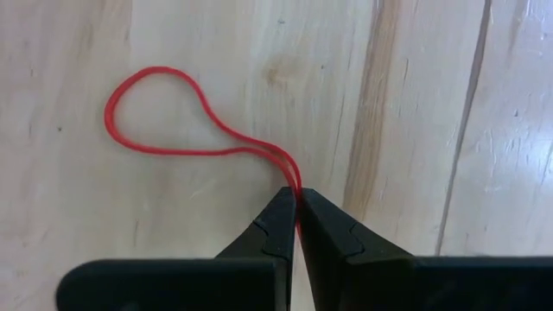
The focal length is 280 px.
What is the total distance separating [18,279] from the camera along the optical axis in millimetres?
109

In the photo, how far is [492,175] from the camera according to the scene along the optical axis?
117 millimetres

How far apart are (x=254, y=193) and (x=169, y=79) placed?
54 millimetres

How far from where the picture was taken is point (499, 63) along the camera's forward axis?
0.111m

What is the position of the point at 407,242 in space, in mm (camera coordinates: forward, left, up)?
(118, -56, -37)

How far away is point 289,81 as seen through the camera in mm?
106

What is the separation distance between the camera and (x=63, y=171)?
0.105 metres

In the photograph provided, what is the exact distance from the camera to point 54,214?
0.107 m

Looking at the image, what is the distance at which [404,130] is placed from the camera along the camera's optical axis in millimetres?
112

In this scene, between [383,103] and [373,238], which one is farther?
[383,103]

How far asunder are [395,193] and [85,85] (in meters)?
0.126

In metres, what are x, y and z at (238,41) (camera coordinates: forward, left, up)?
(0.103, 0.013, 0.042)

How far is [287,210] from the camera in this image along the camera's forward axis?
83 millimetres

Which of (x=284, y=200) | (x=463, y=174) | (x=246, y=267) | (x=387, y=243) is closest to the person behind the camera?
(x=246, y=267)

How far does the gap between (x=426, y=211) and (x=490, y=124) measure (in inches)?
1.73

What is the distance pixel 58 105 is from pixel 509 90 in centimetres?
17.5

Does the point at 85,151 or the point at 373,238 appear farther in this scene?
the point at 85,151

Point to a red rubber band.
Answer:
(164, 112)
